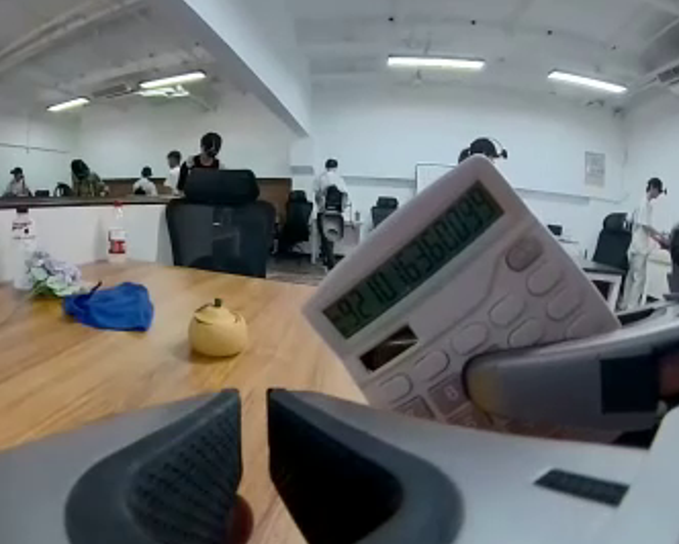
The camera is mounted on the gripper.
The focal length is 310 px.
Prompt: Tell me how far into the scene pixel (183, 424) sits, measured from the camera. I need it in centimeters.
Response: About 7.8 centimeters.

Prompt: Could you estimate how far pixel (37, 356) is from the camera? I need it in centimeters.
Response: Close to 31.4 centimeters.

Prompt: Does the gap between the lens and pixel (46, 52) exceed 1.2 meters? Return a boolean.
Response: True

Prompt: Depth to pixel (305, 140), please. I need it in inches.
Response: Looks like 179.9 inches.

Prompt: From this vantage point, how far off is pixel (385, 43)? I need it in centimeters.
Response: 359.8 centimeters from the camera.

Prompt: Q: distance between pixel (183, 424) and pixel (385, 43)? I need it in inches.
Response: Just about 185.3 inches.

